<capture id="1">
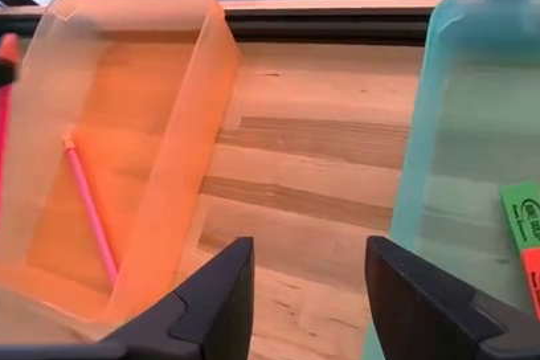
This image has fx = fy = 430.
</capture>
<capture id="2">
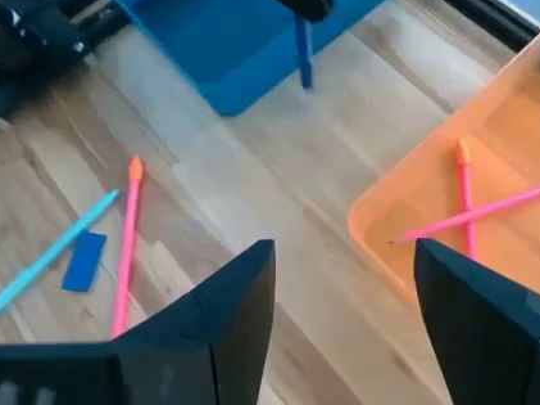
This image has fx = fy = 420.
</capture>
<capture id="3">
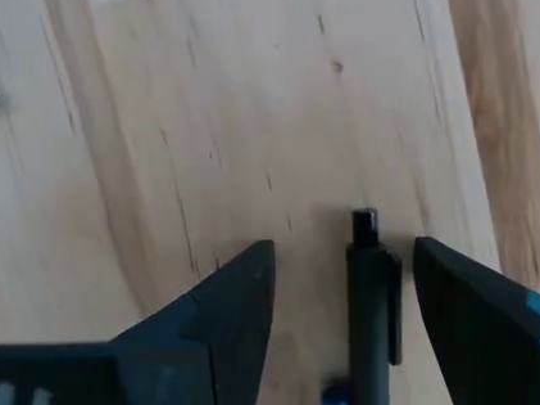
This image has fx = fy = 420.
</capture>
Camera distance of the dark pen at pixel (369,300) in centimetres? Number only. 9.1
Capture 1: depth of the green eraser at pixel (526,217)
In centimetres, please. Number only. 25.1
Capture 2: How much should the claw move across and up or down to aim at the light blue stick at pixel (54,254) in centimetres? left by 23.4 / down by 12.7
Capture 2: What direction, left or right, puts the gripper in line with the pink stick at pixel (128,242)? left
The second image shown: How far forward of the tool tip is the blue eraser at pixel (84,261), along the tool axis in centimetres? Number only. 21.3
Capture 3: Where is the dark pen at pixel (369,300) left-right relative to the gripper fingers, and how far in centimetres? right by 0.2
